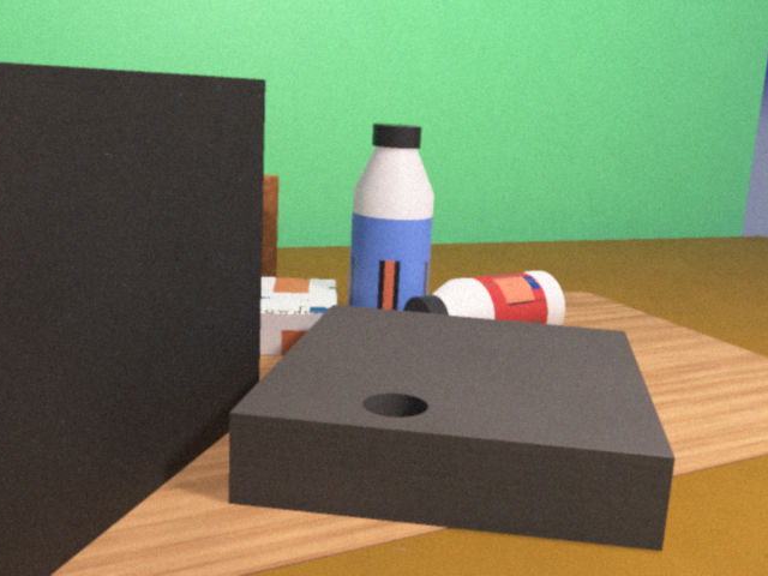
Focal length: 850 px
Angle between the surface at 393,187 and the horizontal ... 66 deg
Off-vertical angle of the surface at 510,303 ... 29 deg
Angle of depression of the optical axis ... 13 deg
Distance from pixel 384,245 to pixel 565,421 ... 21.9 cm
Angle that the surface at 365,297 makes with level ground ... 90 deg
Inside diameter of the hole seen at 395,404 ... 2.6 cm
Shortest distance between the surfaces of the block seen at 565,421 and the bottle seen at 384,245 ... 4.8 cm
